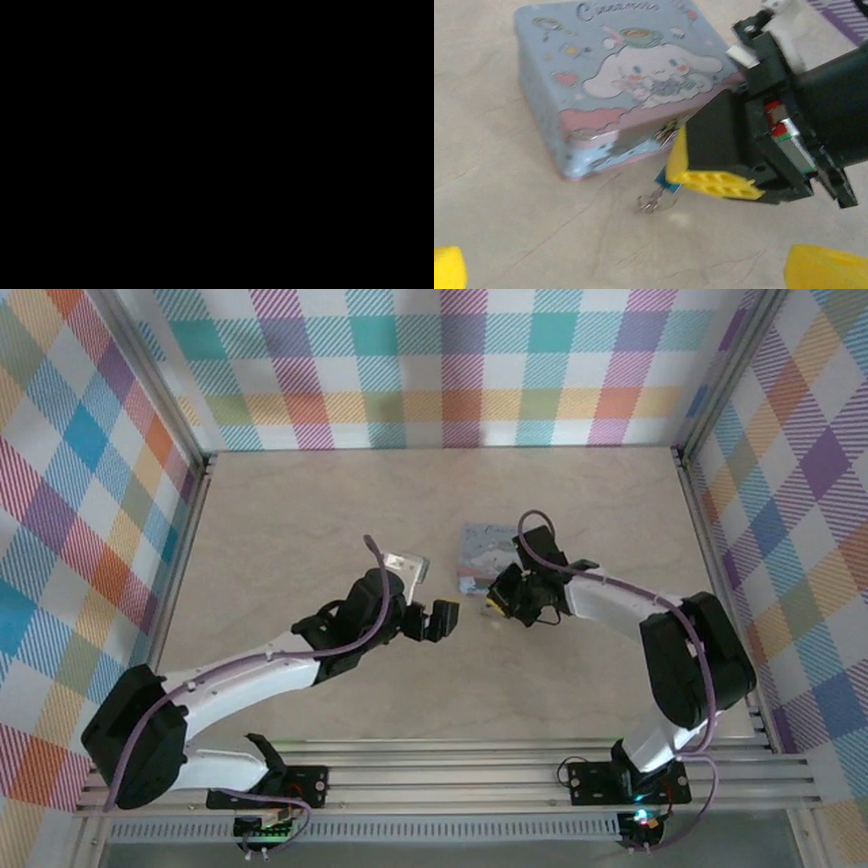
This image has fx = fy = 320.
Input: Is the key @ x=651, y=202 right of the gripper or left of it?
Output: Right.
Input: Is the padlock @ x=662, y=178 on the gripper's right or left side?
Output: Right.
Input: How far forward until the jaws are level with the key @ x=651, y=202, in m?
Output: 0.150 meters.
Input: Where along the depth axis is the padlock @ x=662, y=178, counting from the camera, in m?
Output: 0.238 meters.
